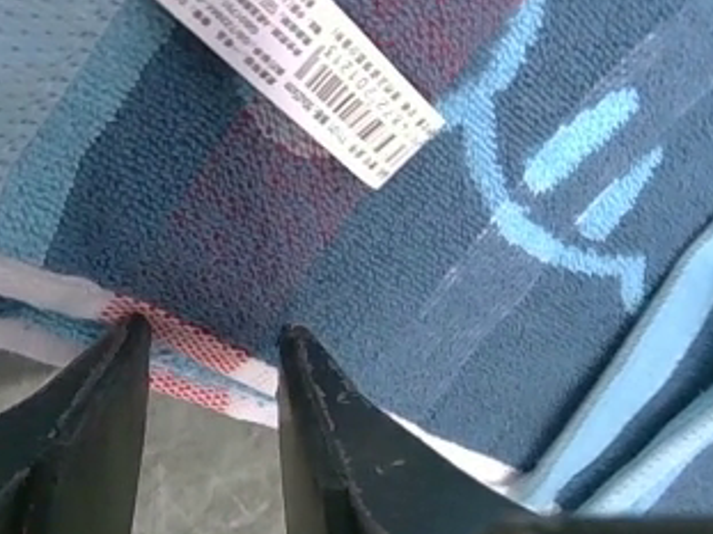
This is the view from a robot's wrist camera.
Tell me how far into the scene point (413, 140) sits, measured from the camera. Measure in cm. 15.1 centimetres
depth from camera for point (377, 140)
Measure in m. 0.147 metres
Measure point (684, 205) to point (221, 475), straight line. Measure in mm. 109 millimetres
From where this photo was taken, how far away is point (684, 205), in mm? 192 millimetres
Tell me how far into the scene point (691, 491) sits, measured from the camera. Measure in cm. 23.3 centimetres
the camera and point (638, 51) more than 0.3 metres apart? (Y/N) N
